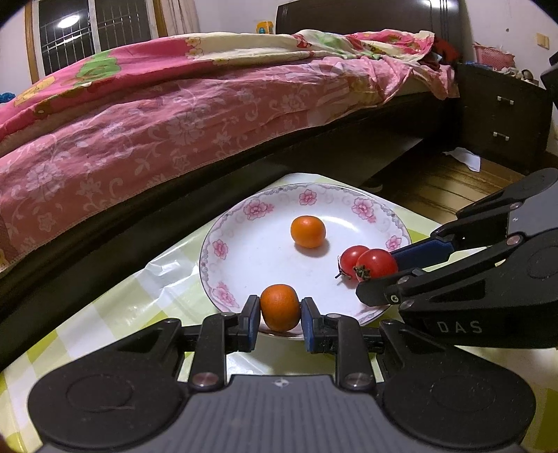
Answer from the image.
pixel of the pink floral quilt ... <174, 105>
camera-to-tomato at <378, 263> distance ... 163mm
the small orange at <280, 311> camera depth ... 141mm
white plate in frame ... yes
